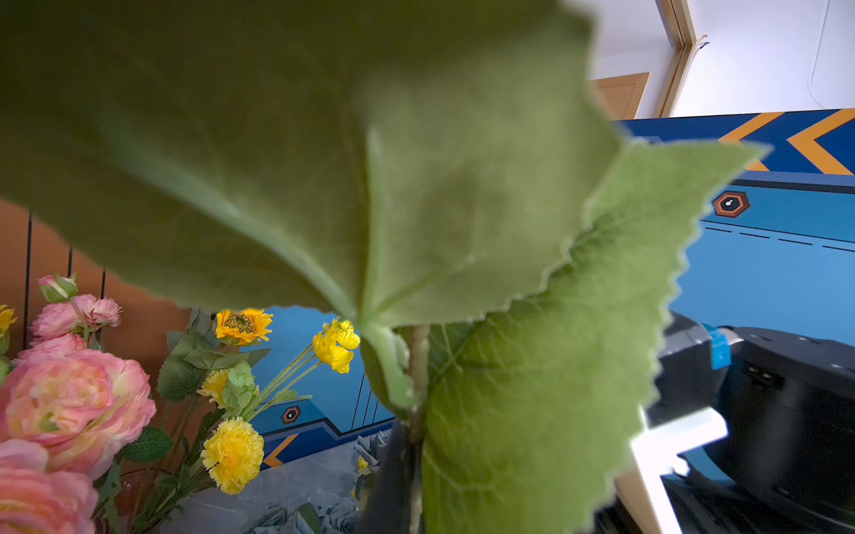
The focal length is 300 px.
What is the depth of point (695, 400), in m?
0.096
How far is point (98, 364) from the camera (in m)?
0.192
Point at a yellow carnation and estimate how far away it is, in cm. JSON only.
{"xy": [233, 455], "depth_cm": 32.6}
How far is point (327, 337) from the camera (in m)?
0.375
